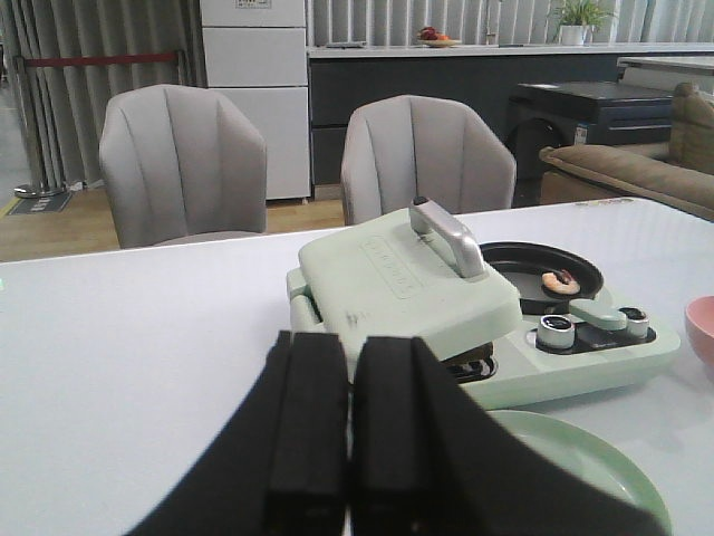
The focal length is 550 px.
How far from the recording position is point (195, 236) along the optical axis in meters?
1.78

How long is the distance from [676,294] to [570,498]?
0.82 m

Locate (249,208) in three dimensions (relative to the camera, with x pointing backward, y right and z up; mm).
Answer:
(-1779, -353, 113)

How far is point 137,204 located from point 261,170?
14.95 inches

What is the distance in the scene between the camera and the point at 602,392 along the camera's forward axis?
0.56 metres

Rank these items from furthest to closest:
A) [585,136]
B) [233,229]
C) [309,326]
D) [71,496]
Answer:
[585,136] → [233,229] → [309,326] → [71,496]

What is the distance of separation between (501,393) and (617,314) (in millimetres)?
134

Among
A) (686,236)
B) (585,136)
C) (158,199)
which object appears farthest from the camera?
(585,136)

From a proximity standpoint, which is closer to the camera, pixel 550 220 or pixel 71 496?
pixel 71 496

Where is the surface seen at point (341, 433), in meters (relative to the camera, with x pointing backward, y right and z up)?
(-0.085, -0.002, -0.029)

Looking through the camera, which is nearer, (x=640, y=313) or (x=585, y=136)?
(x=640, y=313)

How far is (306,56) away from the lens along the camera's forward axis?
10.635ft

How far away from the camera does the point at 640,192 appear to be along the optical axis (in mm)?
1640

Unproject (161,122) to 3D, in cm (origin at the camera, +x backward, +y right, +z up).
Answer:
(-169.0, -60.4, 37.1)

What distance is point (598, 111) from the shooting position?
204.7 cm

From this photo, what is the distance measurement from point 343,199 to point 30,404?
944 mm

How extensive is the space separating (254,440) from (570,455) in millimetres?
466

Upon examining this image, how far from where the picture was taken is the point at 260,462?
7.3 centimetres

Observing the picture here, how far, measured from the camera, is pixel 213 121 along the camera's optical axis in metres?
1.73

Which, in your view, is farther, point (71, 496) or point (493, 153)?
point (493, 153)

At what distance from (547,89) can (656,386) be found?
6.399 ft

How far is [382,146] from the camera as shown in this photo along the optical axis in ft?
4.85

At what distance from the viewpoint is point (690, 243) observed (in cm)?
93.5
